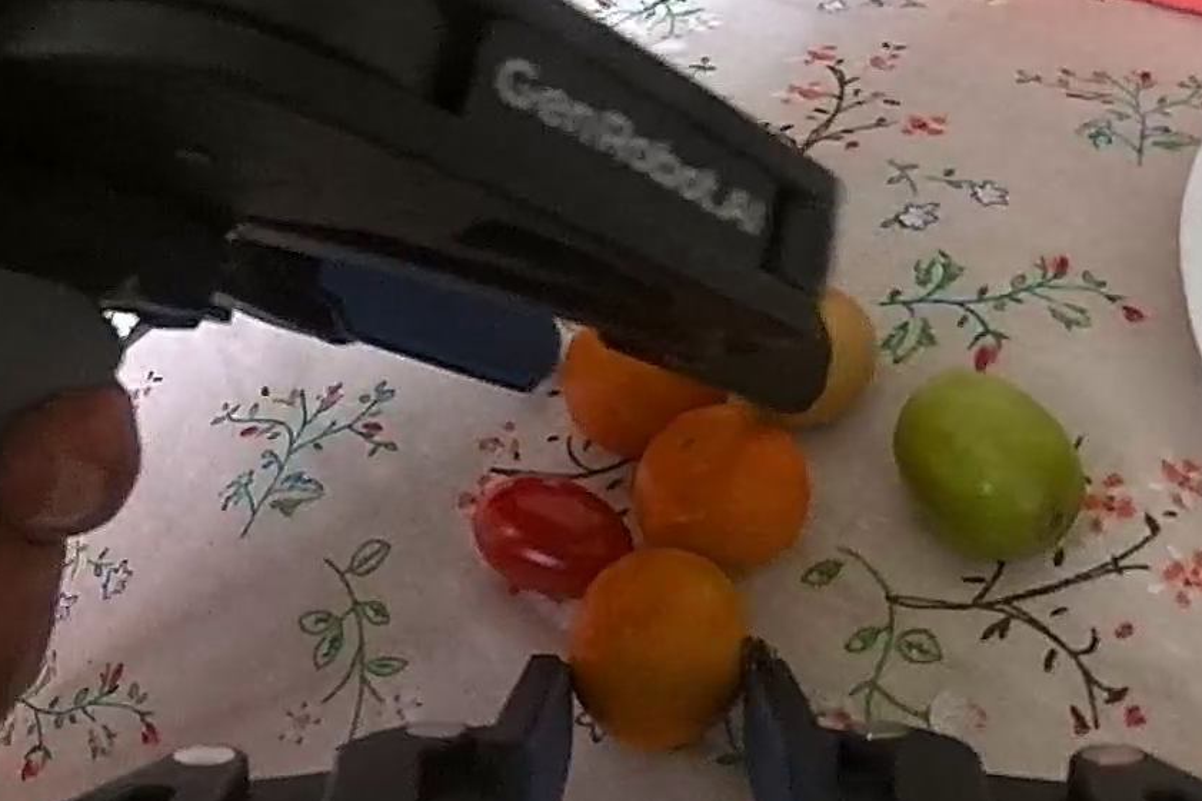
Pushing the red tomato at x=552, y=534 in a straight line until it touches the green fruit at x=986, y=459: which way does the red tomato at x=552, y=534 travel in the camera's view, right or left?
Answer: right
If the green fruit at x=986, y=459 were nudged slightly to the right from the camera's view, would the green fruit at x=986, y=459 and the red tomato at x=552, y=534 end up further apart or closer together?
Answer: further apart
